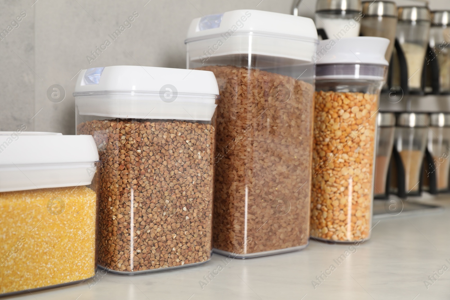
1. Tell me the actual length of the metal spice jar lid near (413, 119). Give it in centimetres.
3.7
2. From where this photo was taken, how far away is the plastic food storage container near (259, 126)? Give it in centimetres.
60.9
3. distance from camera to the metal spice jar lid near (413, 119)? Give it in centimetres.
81.8
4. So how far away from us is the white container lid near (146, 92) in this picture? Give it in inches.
21.9
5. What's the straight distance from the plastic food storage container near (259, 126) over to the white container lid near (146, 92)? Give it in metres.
0.107
